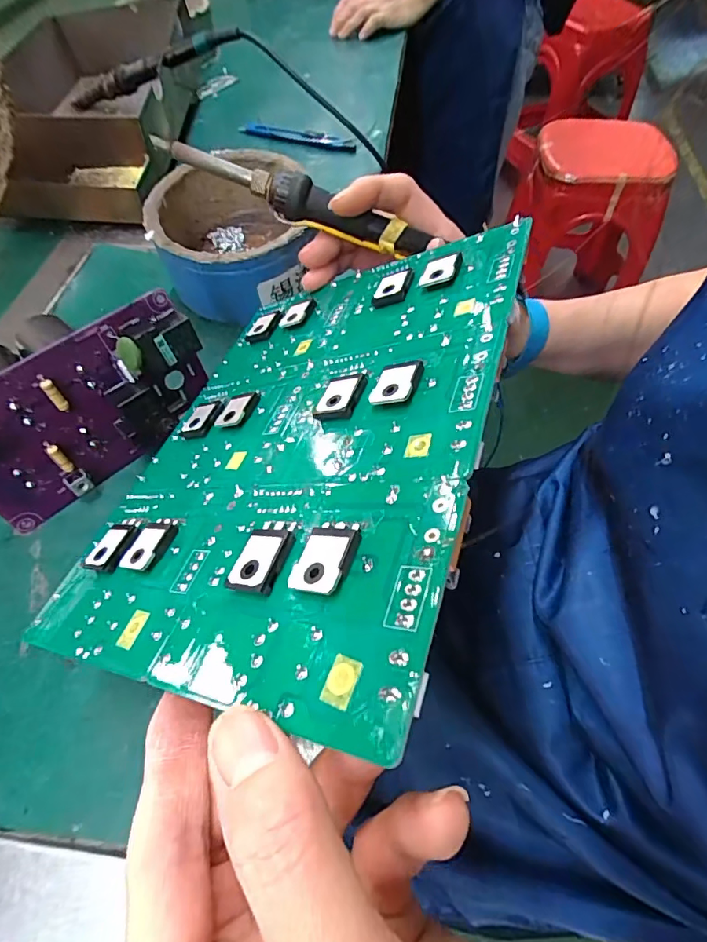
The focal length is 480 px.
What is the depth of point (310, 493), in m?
0.19
